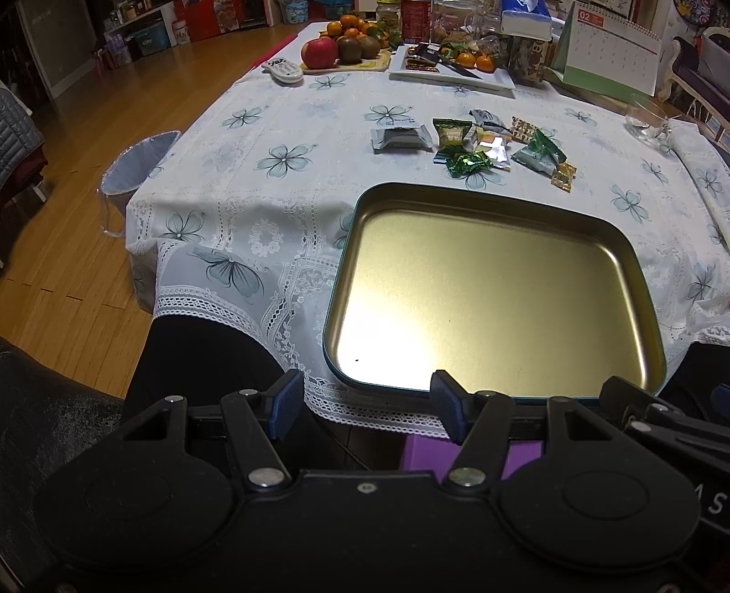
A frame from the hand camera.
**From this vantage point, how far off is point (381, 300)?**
That's 302 millimeters.

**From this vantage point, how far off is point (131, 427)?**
That's 70 millimeters.

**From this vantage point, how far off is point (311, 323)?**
That's 311 millimeters.

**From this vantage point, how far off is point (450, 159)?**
That's 408 millimeters.

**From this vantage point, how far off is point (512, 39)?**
That's 527 millimeters.

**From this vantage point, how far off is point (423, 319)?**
That's 292 millimeters.

